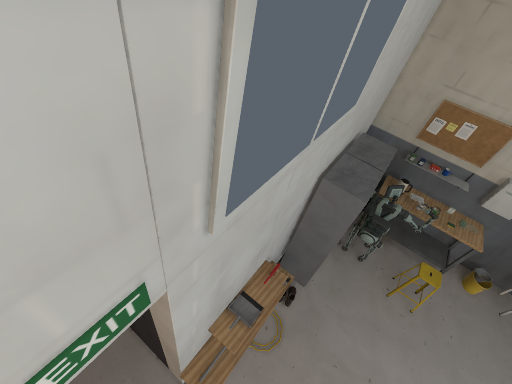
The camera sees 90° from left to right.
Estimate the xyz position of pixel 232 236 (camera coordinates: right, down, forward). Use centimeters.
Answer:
(-11.5, 21.8, 125.1)

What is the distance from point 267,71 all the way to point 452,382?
13.924 feet

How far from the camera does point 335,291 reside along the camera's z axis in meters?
3.601

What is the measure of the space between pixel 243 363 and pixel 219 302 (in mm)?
1445

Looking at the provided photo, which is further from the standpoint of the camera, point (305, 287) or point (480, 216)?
point (480, 216)

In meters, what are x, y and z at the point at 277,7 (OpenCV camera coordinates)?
(0.045, -0.382, 0.528)

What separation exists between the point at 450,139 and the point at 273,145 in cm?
370.9

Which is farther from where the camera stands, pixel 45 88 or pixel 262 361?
pixel 262 361

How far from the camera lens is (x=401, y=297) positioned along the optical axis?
372.2cm

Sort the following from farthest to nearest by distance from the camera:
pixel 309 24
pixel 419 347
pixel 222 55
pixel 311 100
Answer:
1. pixel 419 347
2. pixel 311 100
3. pixel 309 24
4. pixel 222 55

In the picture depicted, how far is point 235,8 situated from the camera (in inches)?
17.58

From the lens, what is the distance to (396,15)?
139.7 cm

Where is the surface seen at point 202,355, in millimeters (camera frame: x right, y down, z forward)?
(-477, 1459, 2274)

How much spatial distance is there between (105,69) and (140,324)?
2.249 meters

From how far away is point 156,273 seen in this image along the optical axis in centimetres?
80.6

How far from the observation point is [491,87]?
3022 millimetres

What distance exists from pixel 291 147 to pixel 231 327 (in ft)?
5.378

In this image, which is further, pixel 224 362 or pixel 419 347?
pixel 419 347

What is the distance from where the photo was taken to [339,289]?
3633 millimetres

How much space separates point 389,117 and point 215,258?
3.709 meters

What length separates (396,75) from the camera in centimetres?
325.1

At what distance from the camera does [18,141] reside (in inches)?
12.40

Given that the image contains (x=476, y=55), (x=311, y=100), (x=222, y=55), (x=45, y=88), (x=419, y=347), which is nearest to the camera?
(x=45, y=88)
